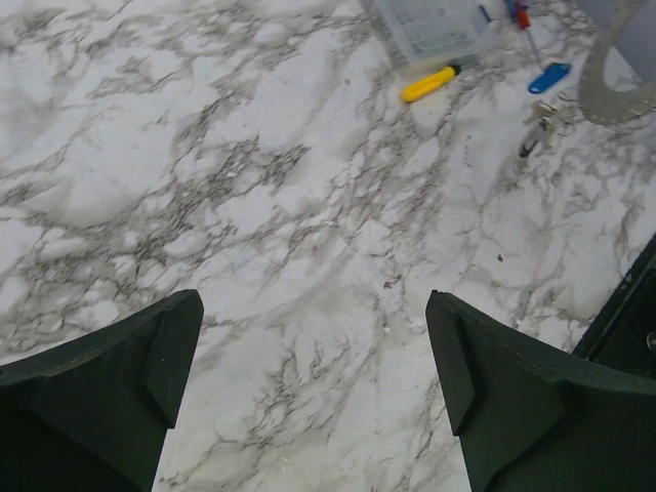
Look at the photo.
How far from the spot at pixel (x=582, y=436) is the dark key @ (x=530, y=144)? 0.554m
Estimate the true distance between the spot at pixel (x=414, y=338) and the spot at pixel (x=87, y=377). 0.368m
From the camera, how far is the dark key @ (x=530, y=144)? 0.535m
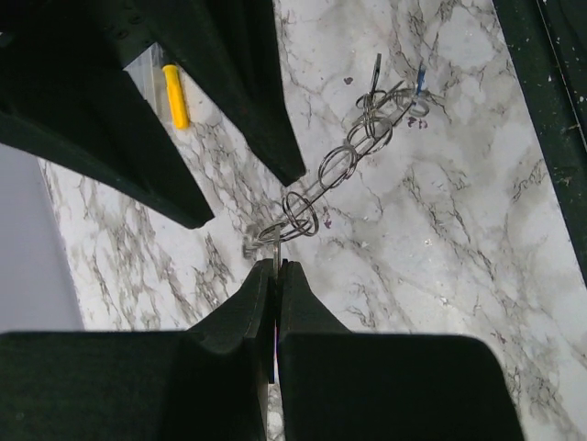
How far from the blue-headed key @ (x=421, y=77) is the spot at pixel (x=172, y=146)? 0.265m
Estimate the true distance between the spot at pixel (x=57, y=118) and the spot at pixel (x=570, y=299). 0.382m
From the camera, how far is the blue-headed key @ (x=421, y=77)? 0.336m
